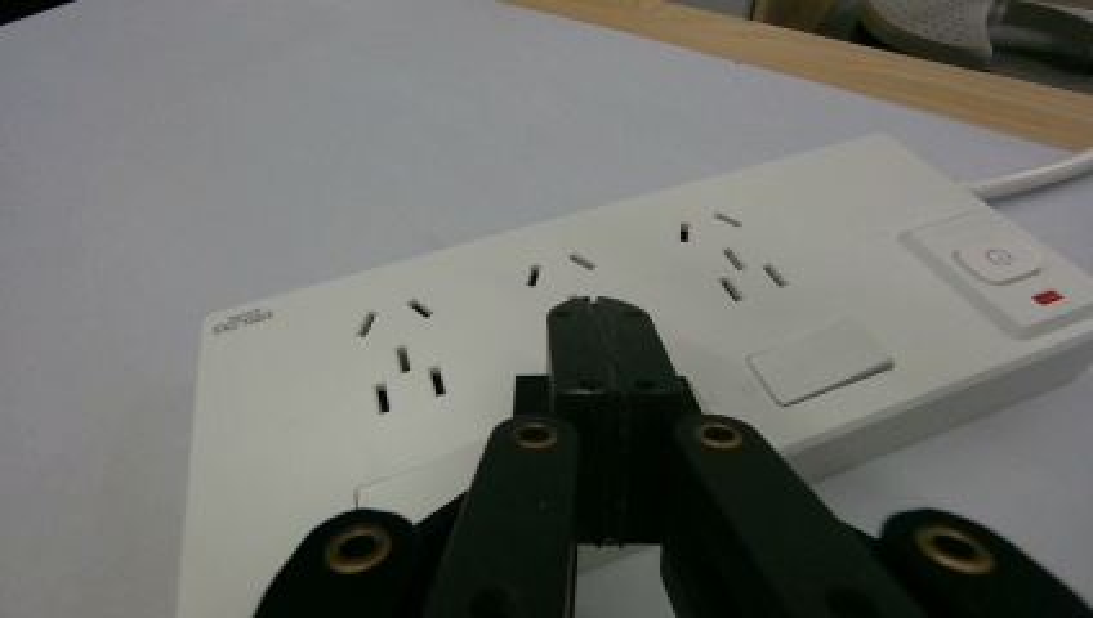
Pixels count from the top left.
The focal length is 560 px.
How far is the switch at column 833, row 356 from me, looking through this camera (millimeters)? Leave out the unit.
124

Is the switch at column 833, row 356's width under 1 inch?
Yes.

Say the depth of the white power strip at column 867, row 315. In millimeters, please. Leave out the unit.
131

